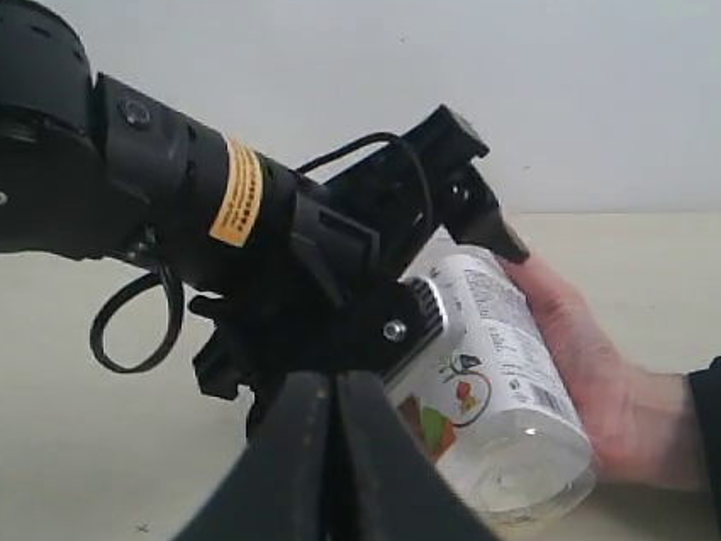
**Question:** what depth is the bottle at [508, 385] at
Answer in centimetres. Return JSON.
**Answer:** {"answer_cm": 37.0}

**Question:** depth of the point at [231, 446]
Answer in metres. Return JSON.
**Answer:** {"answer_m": 0.544}

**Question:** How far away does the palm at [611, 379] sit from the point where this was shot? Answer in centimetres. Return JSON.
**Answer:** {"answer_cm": 42.2}

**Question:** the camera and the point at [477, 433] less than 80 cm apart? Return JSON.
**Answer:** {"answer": true}

